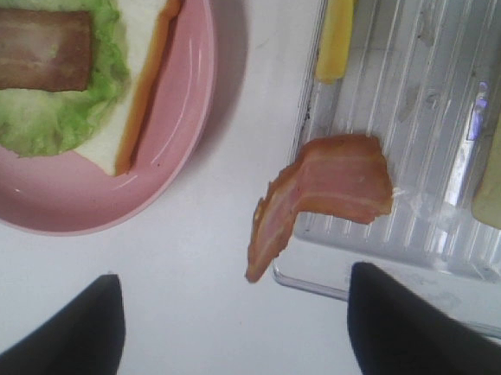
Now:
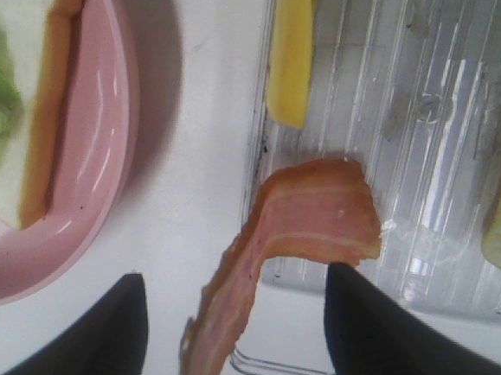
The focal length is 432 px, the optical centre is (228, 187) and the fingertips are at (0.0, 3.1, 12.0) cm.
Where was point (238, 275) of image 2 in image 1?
[285, 198]
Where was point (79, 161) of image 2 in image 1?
[162, 127]
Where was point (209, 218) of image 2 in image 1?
[257, 180]
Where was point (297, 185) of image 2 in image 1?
[329, 152]
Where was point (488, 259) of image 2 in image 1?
[476, 218]
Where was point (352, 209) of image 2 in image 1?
[370, 175]
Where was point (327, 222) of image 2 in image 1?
[350, 185]
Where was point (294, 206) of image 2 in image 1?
[325, 170]
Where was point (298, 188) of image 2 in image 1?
[329, 155]
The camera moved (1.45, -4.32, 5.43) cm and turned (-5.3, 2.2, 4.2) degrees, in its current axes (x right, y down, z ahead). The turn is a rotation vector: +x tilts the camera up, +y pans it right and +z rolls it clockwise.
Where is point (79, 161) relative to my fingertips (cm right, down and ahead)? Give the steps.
Match in image 1: (162, 127)
Lens distortion: small
Without the rotation = (162, 127) rotated by (5.3, -2.2, -4.2) degrees = (138, 91)
Shift in y = 91 - 161 = -70 px
Pixels from centre = 91 - 187 = -96 px
Depth = (focal length * move down - pixels from centre * move ahead) / shift = (432 * (-4.32) - (-96) * 5.43) / (-70) = (-1866.24 - (-521.28)) / (-70) = -1344.96 / (-70) = 19.2 cm
Right of the camera = (x - centre x) * depth / focal length = (79 - 228) * 19.2 / 432 = -6.6 cm
Down from the camera = (y - centre y) * depth / focal length = (161 - 187) * 19.2 / 432 = -1.2 cm
Offset = (right, down, depth) - fingertips = (-6.6, -1.2, 19.2) - (0.0, 3.1, 12.0) = (-6.6, -4.3, 7.2) cm
If I closed now, would that point be between the fingertips? no
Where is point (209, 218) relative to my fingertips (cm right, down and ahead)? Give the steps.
Match in image 1: (257, 180)
Lens distortion: small
Without the rotation = (257, 180) rotated by (5.3, -2.2, -4.2) degrees = (238, 138)
Shift in y = 138 - 218 = -80 px
Pixels from centre = 138 - 187 = -49 px
Depth = (focal length * move down - pixels from centre * move ahead) / shift = (432 * (-4.32) - (-49) * 5.43) / (-80) = (-1866.24 - (-266.07)) / (-80) = -1600.17 / (-80) = 20.0 cm
Right of the camera = (x - centre x) * depth / focal length = (209 - 228) * 20.0 / 432 = -0.9 cm
Down from the camera = (y - centre y) * depth / focal length = (218 - 187) * 20.0 / 432 = 1.4 cm
Offset = (right, down, depth) - fingertips = (-0.9, 1.4, 20.0) - (0.0, 3.1, 12.0) = (-0.9, -1.7, 8.0) cm
If I closed now, would that point be between the fingertips? no
